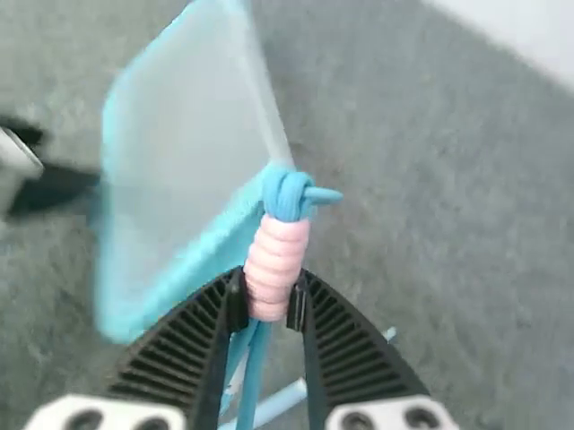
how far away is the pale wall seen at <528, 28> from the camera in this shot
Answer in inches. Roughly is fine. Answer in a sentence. Along the camera's viewing axis, the pale wall seen at <528, 28> is 14 inches out.
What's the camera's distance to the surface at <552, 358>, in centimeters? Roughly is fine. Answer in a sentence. The z-distance from the camera to the surface at <552, 358> is 29 centimeters.
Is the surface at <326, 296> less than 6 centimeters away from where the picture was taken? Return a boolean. false
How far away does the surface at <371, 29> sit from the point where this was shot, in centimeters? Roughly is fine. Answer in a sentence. Seen from the camera, the surface at <371, 29> lies at a depth of 37 centimeters.
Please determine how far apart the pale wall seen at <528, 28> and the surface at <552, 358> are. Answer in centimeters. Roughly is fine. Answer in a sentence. The real-world distance between the pale wall seen at <528, 28> and the surface at <552, 358> is approximately 28 centimeters.
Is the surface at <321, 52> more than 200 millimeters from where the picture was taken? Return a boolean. true
